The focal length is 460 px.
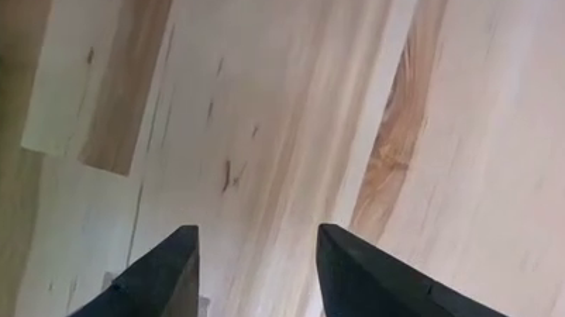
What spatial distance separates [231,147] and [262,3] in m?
0.055

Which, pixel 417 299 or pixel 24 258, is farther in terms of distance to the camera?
pixel 24 258

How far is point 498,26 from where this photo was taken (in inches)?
7.14

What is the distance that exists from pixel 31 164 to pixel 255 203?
90 millimetres

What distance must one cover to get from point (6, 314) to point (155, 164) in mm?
89

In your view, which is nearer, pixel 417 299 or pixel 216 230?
pixel 417 299

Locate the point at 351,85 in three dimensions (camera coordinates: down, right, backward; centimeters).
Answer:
(-2.8, 2.5, -17.8)

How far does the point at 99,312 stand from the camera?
6.0cm

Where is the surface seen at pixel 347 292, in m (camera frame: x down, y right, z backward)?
(0.026, 0.012, -0.089)

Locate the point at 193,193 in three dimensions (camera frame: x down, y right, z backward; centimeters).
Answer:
(1.4, -3.5, -17.6)

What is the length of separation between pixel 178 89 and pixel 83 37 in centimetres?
4.1

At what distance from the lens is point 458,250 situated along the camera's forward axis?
0.192m

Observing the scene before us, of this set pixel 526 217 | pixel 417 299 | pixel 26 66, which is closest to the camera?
pixel 417 299

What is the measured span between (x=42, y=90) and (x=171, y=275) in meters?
0.126

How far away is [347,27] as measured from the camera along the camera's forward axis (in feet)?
0.576

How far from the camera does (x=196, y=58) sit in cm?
17.1

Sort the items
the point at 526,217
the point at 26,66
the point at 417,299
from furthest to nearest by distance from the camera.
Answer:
the point at 526,217
the point at 26,66
the point at 417,299

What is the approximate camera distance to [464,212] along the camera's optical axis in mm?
189

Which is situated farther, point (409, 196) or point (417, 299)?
point (409, 196)

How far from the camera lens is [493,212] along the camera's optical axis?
19.1cm

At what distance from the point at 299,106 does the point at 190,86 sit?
1.65 inches

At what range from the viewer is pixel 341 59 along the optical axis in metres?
0.177

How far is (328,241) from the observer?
0.321 feet
